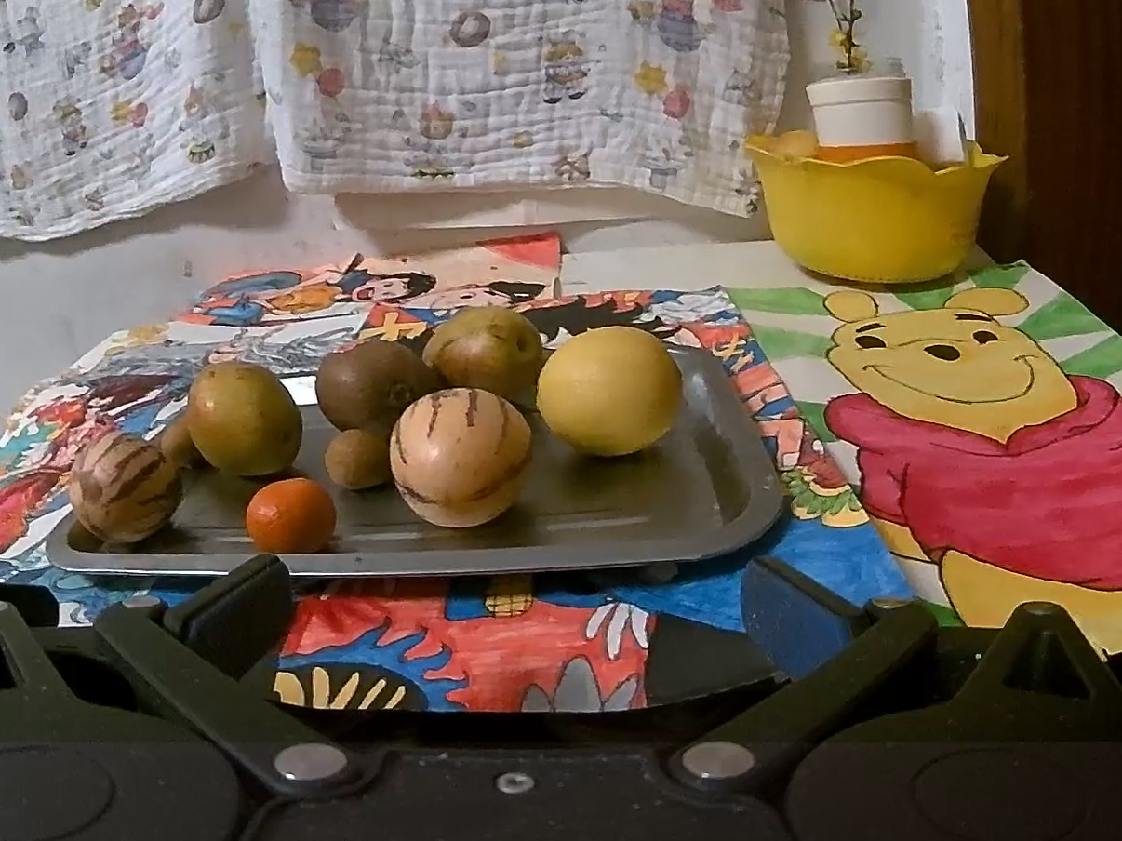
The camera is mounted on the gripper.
### Rotate this image 180 degrees: would the small orange at [290, 516] then appear higher than the kiwi?
Yes

### If the gripper drifted off the yellow round fruit at [608, 390] and ended up over the kiwi, which way did it drift, right or left?
Left

### Does the yellow round fruit at [608, 390] sit sideways between the small orange at [290, 516] and the image's left edge?
No

### Reading the image from its top edge downward, does the kiwi come after the small orange at [290, 516]?
No

### Which way must the camera pan, right or left, for the kiwi to leave the frame without ever passing the middle?
Right

